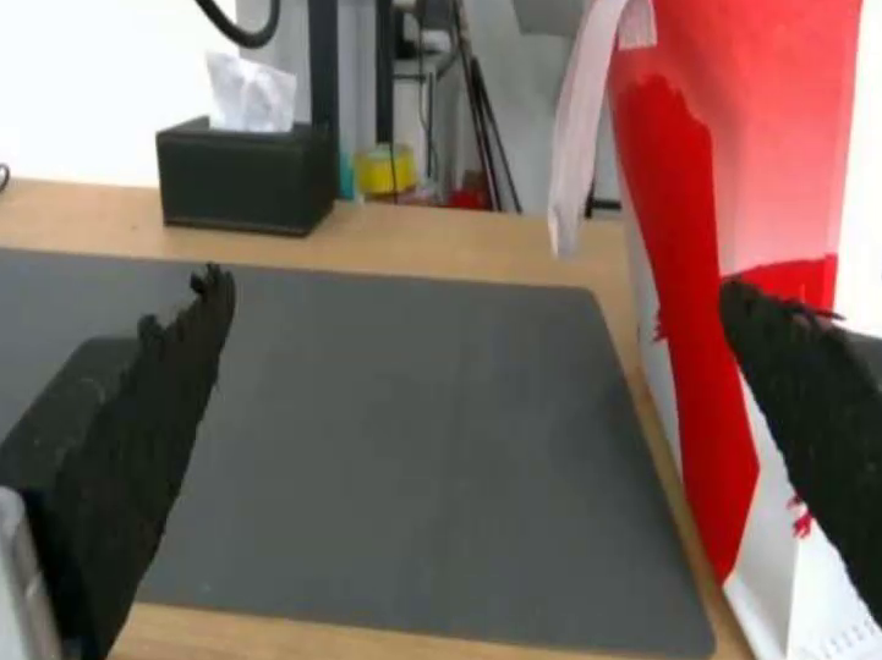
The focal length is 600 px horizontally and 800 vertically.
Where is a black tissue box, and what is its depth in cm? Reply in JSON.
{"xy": [245, 181], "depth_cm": 76.4}
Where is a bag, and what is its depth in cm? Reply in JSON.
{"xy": [816, 117], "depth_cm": 24.1}
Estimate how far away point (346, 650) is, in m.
0.305
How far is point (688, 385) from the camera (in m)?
0.316
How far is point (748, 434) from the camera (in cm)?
28.0
